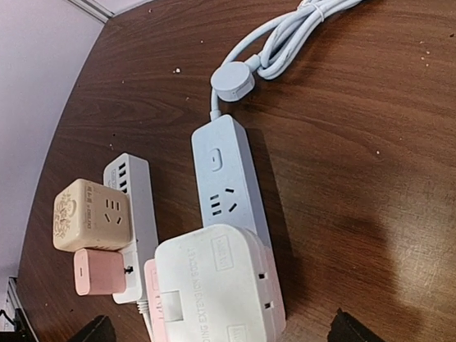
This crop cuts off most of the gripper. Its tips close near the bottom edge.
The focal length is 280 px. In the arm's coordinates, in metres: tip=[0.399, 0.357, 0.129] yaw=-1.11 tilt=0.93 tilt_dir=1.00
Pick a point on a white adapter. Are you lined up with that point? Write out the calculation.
White adapter: at (218, 298)
Where the gripper would land, going straight down: (237, 330)
Gap right in the picture ≈ -0.009 m
Gap up in the picture ≈ 0.013 m
Picture right, in the arm's axes = (cos(yaw), sin(yaw)) = (cos(-1.11), sin(-1.11)) = (0.445, -0.896)
Picture up, in the arm's axes = (-sin(yaw), cos(yaw)) = (0.896, 0.445)
Move = gap right · picture right + gap up · picture up = -0.009 · (0.445, -0.896) + 0.013 · (0.896, 0.445) = (0.008, 0.014) m
New position = tip + move = (0.399, 0.357) + (0.008, 0.014) = (0.407, 0.371) m
Length of the move = √(0.008² + 0.014²) = 0.016 m
Lined up (within 0.02 m)? 0.016 < 0.02, so yes
